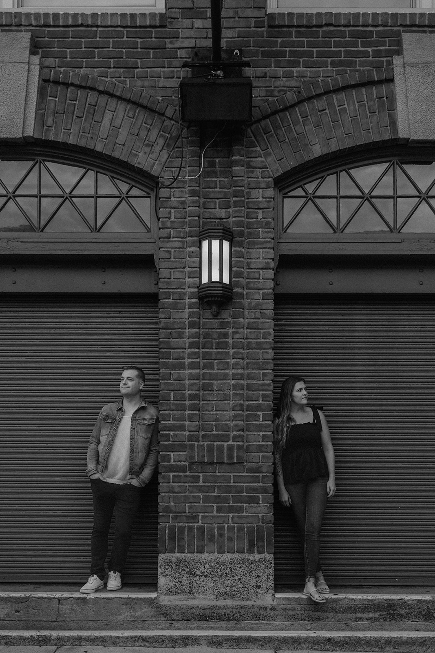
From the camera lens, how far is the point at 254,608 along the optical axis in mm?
5043

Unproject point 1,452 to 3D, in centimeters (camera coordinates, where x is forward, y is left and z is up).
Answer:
(570, 199, -115)

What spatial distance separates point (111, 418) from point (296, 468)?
5.37 ft

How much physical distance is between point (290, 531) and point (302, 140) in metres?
3.46

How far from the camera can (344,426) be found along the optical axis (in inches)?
224

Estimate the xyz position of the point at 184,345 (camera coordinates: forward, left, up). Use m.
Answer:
(5.30, 0.28, -0.16)

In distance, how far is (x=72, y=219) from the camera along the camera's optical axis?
18.7ft

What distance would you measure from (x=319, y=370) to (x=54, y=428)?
250 centimetres

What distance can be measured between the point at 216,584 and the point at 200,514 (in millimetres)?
575

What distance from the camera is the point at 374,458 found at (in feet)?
18.6

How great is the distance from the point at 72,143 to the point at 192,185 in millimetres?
1126

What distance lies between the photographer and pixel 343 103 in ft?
17.9

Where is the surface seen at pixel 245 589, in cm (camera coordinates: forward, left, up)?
(509, -23, -215)

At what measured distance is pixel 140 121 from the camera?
545cm

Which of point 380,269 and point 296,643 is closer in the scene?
point 296,643

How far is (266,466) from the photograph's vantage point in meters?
5.21

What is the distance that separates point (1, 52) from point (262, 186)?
102 inches

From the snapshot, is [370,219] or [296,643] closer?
[296,643]

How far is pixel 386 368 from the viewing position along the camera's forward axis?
575cm

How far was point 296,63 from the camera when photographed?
5484 mm
